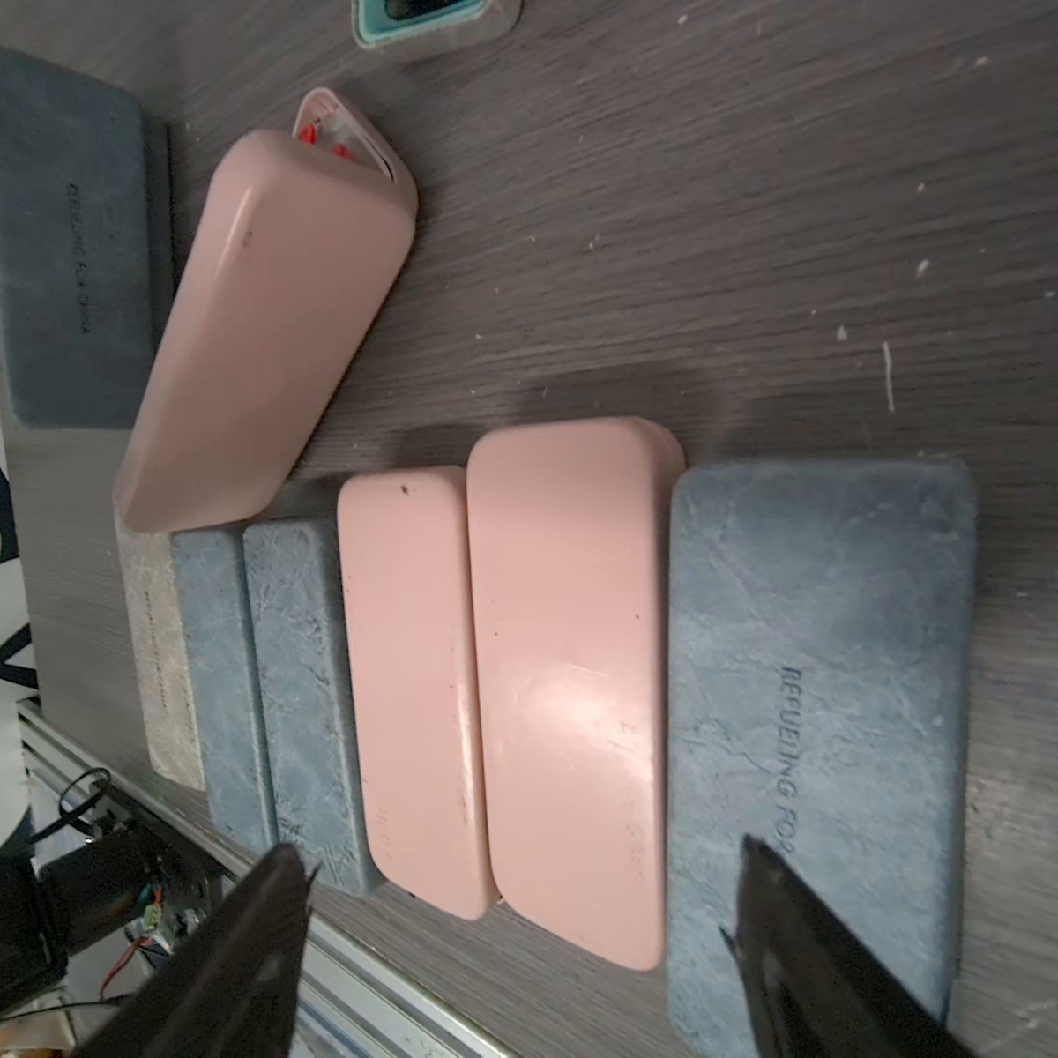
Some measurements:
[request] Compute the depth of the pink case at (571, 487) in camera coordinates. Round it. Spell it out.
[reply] Eighteen centimetres.
